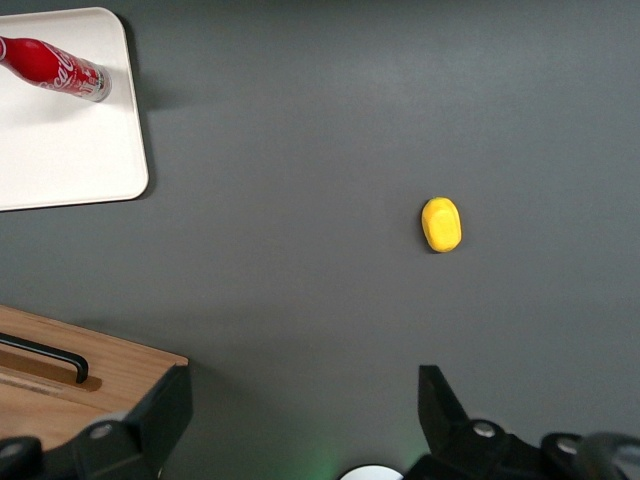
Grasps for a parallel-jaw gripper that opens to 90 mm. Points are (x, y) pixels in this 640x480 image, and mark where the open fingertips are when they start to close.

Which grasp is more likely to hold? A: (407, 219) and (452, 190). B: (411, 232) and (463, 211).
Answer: B

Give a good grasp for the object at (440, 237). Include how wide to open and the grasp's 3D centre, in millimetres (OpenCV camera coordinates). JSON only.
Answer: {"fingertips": [[414, 229], [461, 217]], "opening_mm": 71, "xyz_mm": [168, -25, 571]}

